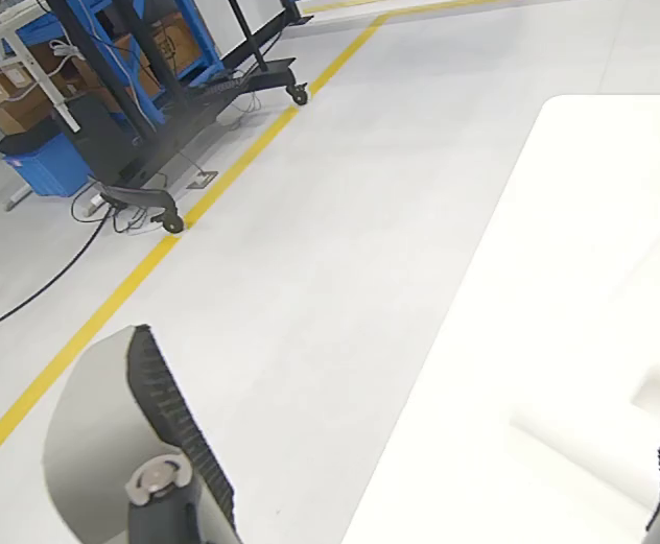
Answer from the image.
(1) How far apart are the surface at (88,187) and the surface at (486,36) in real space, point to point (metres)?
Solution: 2.1
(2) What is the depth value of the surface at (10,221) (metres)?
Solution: 2.8
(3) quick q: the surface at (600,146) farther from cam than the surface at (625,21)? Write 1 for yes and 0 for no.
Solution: 0
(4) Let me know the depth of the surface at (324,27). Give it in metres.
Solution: 3.5
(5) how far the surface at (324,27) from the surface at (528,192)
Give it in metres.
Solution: 3.3
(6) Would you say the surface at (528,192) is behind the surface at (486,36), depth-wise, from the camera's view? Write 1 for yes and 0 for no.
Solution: 0
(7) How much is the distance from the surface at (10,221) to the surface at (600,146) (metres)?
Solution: 3.0
